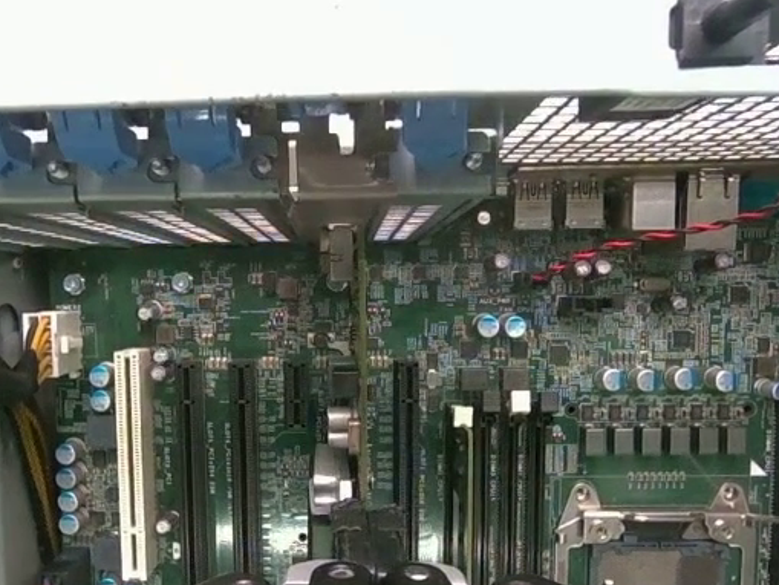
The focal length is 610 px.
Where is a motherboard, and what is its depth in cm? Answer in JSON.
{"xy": [567, 424], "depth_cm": 22.5}
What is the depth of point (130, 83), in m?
0.075
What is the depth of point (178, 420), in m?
0.227
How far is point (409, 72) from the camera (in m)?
0.074
